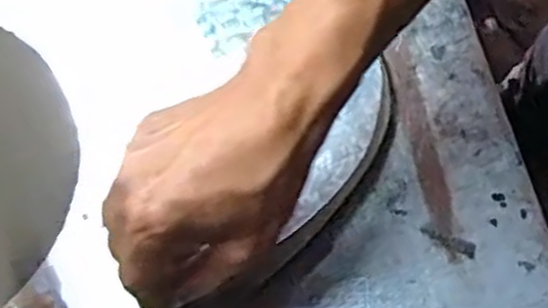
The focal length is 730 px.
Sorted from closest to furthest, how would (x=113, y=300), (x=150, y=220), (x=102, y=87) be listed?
(x=150, y=220) → (x=113, y=300) → (x=102, y=87)

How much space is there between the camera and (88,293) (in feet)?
1.36

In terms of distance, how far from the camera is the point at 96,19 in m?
0.48

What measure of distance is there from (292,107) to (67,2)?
0.23 metres

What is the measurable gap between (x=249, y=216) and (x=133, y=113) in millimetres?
146

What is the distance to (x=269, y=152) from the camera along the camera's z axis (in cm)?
32.0

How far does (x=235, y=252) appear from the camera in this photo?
337 millimetres

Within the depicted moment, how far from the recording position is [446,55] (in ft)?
1.45

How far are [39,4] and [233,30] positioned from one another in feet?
0.43

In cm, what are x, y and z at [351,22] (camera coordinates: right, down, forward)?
(3.4, -5.7, 31.6)

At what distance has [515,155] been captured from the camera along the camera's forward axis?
413mm

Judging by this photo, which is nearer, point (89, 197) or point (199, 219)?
point (199, 219)

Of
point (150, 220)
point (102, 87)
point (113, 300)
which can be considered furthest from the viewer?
point (102, 87)

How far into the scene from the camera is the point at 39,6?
0.49 metres

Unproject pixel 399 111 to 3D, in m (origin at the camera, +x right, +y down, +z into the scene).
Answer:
(0.075, -0.026, 0.432)

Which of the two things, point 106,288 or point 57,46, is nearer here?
point 106,288

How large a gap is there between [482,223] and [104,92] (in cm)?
23.6

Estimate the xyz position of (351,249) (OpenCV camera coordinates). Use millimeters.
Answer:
(43, 54, 409)

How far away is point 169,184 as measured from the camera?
0.32 meters

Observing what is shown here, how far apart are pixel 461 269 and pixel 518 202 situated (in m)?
0.05

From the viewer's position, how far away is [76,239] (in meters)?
0.42

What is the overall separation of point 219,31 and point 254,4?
1.12 inches

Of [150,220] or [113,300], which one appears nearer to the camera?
[150,220]
